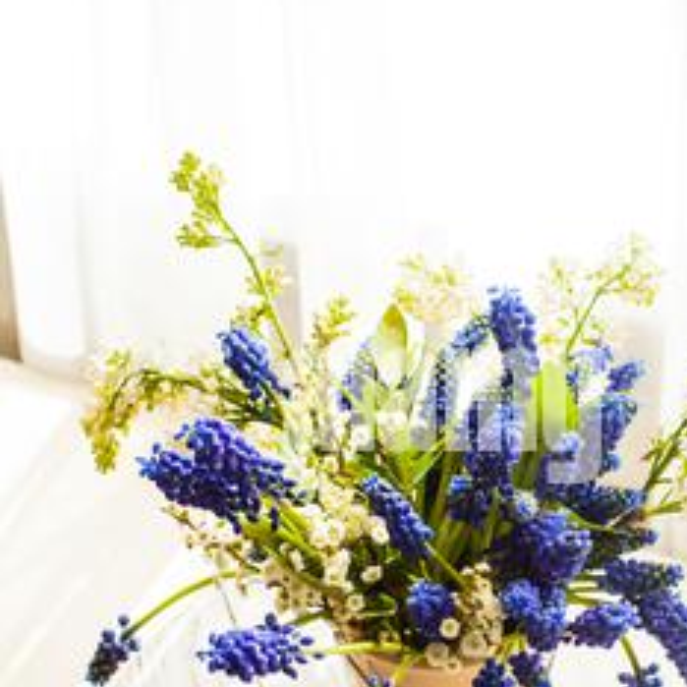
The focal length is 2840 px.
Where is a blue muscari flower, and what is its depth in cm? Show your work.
Location: (216, 473)
Endpoints: (143, 458), (293, 490)
Size in pixels = sqrt((293 - 143)^2 + (490 - 458)^2) = 153 px
Physical size ≈ 6.7 cm
Depth = focal length * physical size / size in pixels = 2840 * 6.7 / 153 = 124.4 cm
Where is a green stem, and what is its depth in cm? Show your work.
Location: (263, 296)
Endpoints: (225, 219), (296, 375)
Size in pixels = sqrt((296 - 225)^2 + (375 - 219)^2) = 171 px
Physical size ≈ 7.9 cm
Depth = focal length * physical size / size in pixels = 2840 * 7.9 / 171 = 131.2 cm
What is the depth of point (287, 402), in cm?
131.2
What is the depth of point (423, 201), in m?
1.608
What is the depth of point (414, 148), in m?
1.589
